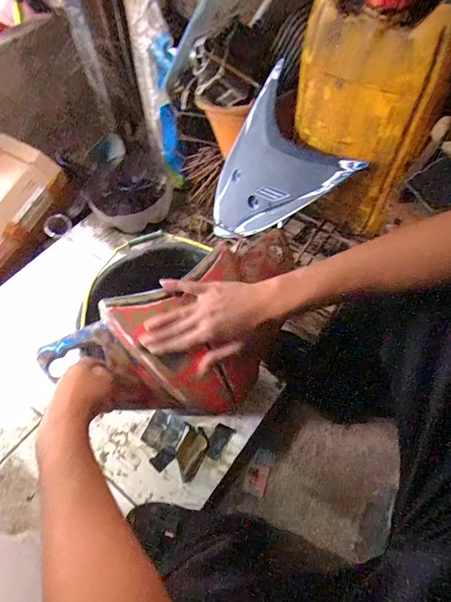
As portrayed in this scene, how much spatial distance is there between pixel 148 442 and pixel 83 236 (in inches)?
26.47

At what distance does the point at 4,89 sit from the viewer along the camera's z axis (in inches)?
43.33

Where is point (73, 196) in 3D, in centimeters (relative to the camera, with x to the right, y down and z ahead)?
(-46.1, -31.4, 107.4)

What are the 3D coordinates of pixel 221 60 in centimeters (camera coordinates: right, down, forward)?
(-0.8, -44.3, 68.1)

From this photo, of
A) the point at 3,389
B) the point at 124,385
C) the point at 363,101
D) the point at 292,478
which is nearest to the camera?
the point at 124,385

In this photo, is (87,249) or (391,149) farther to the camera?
(87,249)

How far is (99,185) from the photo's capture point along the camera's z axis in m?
1.203

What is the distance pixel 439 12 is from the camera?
0.471m

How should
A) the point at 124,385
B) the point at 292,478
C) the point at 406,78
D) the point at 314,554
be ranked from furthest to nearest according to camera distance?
the point at 292,478 > the point at 314,554 > the point at 406,78 > the point at 124,385

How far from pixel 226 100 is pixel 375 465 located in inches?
33.08

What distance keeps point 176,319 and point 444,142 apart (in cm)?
42.0

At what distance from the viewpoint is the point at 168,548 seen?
2.009 feet

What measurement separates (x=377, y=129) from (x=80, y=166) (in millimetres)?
1005

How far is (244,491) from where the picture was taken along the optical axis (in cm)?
72.2

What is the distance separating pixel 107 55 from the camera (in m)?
1.048

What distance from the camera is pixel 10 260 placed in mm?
999

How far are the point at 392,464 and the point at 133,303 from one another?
2.125 ft

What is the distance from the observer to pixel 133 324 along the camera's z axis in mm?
466

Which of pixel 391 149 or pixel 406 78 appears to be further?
pixel 391 149

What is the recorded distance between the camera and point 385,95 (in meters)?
0.551

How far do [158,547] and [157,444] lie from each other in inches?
7.79

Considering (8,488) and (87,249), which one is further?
(87,249)

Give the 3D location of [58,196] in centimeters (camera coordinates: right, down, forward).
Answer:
(-49.6, -30.7, 104.8)
